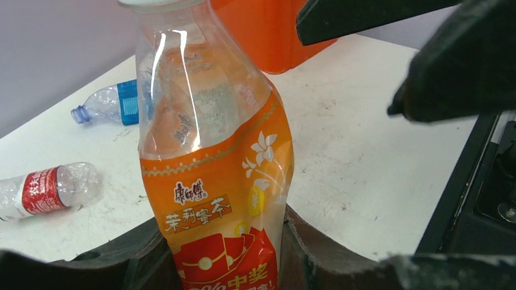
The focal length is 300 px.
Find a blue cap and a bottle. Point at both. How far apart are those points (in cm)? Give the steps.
Blue cap: at (81, 116), depth ≈ 54.6 cm
Bottle: at (61, 187), depth ≈ 42.1 cm
Difference in the image plane ≈ 13.0 cm
Depth difference = 54.6 − 42.1 = 12.5 cm
Straight-line distance = √(difference in the image plane² + depth difference²) = √(13.0² + 12.5²) = 18.0 cm
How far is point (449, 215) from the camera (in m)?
0.39
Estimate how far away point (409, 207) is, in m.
0.40
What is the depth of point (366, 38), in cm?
65.8
